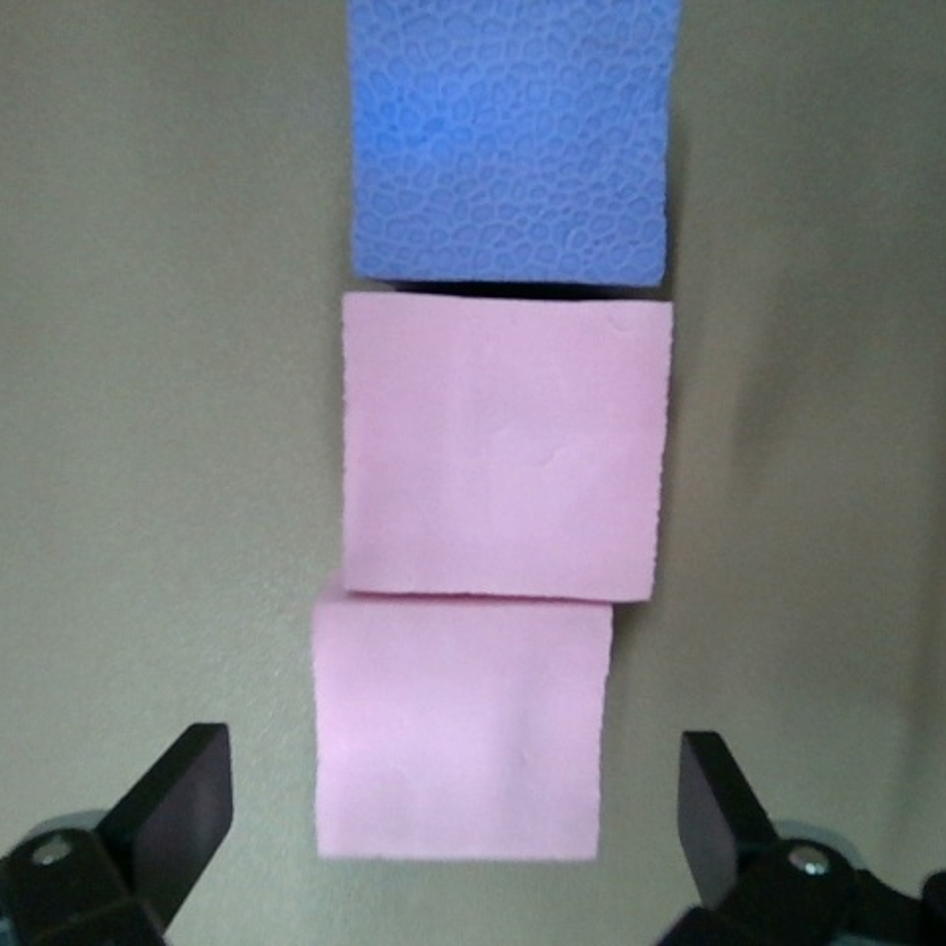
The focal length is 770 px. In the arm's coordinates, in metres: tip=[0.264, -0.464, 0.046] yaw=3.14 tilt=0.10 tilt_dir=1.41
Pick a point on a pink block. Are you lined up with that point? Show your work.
Pink block: at (505, 422)
Where the gripper would land: (456, 770)
Gap right in the image ≈ 0.012 m
Gap up in the image ≈ 0.075 m
Image right, in the arm's axes = (cos(yaw), sin(yaw)) = (cos(3.14), sin(3.14)) = (-1.000, 0.002)
Image up, in the arm's axes = (-sin(yaw), cos(yaw)) = (-0.002, -1.000)
Move = gap right * image right + gap up * image up = 0.012 * (-1.000, 0.002) + 0.075 * (-0.002, -1.000) = (-0.012, -0.075) m
Target = tip + move = (0.264, -0.464) + (-0.012, -0.075) = (0.252, -0.539) m
Length of the move = sqrt((-0.012)^2 + (-0.075)^2) = 0.076 m
Lined up (within 0.02 m)? 0.076 >= 0.02, so no
